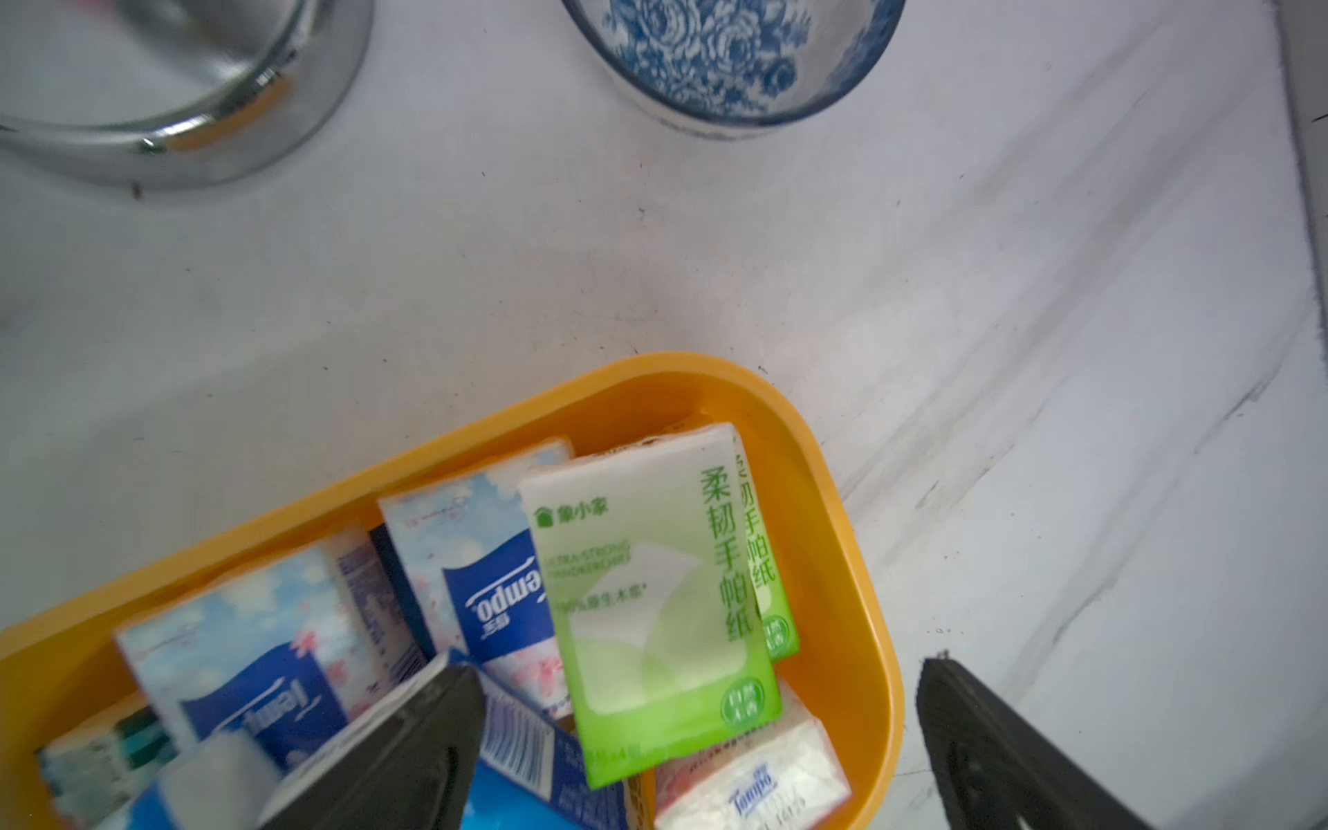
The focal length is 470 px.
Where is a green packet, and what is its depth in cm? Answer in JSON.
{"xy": [638, 523], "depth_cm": 11.7}
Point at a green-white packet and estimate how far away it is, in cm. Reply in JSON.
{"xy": [777, 615], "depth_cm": 14.2}
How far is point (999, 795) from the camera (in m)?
0.072
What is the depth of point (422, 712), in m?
0.076
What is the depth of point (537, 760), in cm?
11.7
